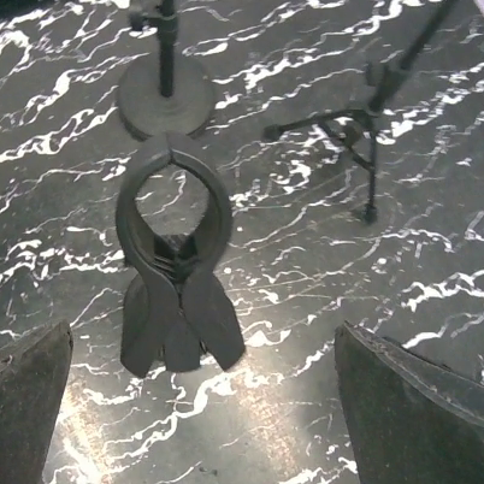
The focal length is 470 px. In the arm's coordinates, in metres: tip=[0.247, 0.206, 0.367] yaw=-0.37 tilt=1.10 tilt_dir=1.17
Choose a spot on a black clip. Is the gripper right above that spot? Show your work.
Black clip: at (178, 310)
Spot straight below the gripper: (194, 345)
Error right in the picture ≈ -0.006 m
Error up in the picture ≈ 0.014 m
Picture right, in the arm's axes = (cos(yaw), sin(yaw)) = (cos(-0.37), sin(-0.37)) = (0.932, -0.362)
Picture up, in the arm's axes = (-sin(yaw), cos(yaw)) = (0.362, 0.932)
Move = error right × picture right + error up × picture up = -0.006 × (0.932, -0.362) + 0.014 × (0.362, 0.932) = (-0.001, 0.015) m
Goal = tip + move = (0.247, 0.206) + (-0.001, 0.015) = (0.246, 0.221) m
Distance to move = √((-0.001)² + 0.015²) = 0.015 m
Lined up (within 0.02 m)? 0.015 < 0.02, so yes
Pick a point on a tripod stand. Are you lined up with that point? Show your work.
Tripod stand: at (388, 77)
Spot straight below the gripper: (194, 345)
Error right in the picture ≈ 0.166 m
Error up in the picture ≈ 0.235 m
Picture right, in the arm's axes = (cos(yaw), sin(yaw)) = (cos(-0.37), sin(-0.37)) = (0.932, -0.362)
Picture up, in the arm's axes = (-sin(yaw), cos(yaw)) = (0.362, 0.932)
Move = error right × picture right + error up × picture up = 0.166 × (0.932, -0.362) + 0.235 × (0.362, 0.932) = (0.240, 0.159) m
Goal = tip + move = (0.247, 0.206) + (0.240, 0.159) = (0.487, 0.365) m
Distance to move = √(0.240² + 0.159²) = 0.288 m
Lined up (within 0.02 m)? 0.288 ≥ 0.02, so no
